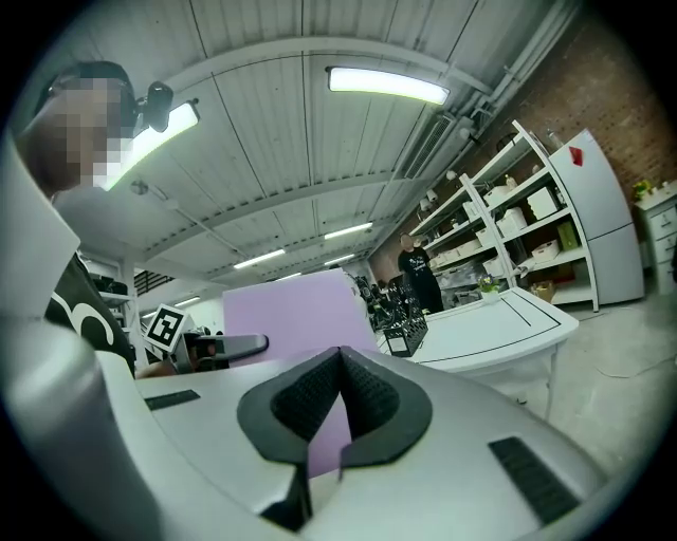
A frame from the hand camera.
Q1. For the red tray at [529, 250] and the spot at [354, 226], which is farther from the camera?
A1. There isn't a red tray in this view.

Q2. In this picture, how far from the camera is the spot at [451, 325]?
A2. The spot at [451, 325] lies at roughly 0.67 m from the camera.

